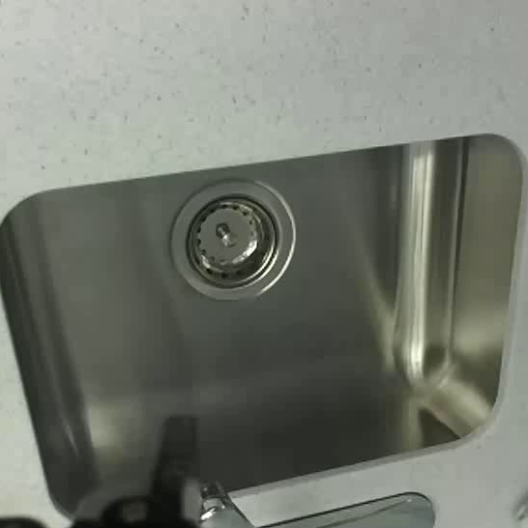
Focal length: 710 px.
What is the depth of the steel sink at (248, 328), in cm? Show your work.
True span: about 37.3 cm
Edge pixels: (17, 360), (512, 292)
Span in the image = sqrt((512 - 17)^2 + (360 - 292)^2) = 500 px
Distance from the camera = focal length * true span / span in the image = 710 * 37.3 / 500 = 53.0 cm
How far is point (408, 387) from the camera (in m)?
0.633
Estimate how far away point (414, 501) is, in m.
0.624
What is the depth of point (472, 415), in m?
0.616
